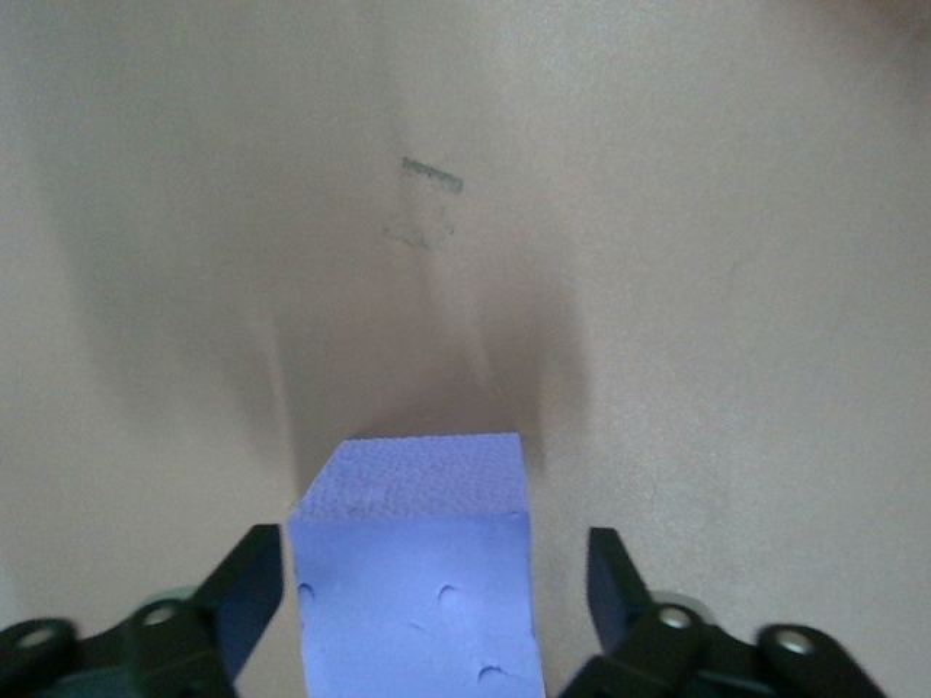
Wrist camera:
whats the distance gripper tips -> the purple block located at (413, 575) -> 3.8 cm
